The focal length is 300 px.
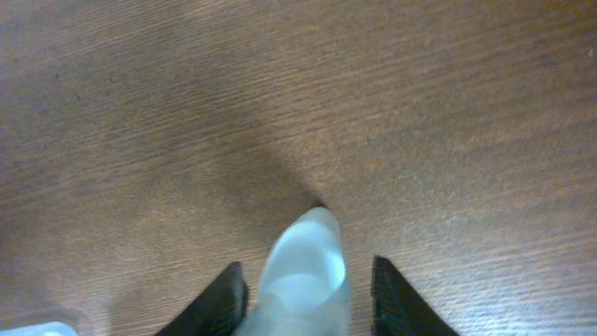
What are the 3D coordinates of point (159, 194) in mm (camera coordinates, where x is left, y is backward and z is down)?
(96, -213, 19)

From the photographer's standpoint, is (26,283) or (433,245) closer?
(433,245)

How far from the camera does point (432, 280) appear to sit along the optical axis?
0.608ft

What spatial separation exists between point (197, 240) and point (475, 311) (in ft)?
0.596

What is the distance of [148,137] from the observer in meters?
0.217

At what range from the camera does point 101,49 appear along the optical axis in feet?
0.743

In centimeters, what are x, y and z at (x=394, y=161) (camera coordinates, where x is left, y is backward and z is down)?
(-6.3, -19.3, -0.3)

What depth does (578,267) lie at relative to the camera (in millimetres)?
176

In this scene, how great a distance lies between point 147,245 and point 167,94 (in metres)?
0.108

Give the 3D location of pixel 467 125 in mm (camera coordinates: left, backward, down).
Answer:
(-108, -189, -26)

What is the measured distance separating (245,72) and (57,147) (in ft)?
0.506

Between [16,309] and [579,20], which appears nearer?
[579,20]

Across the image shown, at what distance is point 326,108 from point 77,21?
0.204 meters

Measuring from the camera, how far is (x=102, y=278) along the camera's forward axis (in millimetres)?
214

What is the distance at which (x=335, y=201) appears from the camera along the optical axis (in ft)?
0.644

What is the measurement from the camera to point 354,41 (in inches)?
7.95

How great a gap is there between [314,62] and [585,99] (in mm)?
166

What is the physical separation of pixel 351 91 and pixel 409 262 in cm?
11.6

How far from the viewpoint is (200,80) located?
0.703ft

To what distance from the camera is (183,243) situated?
0.682ft

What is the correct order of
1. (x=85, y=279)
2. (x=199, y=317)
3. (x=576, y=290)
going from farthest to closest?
(x=85, y=279) > (x=576, y=290) > (x=199, y=317)

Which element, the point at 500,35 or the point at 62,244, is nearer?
the point at 500,35

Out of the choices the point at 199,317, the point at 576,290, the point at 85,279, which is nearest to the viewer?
the point at 199,317
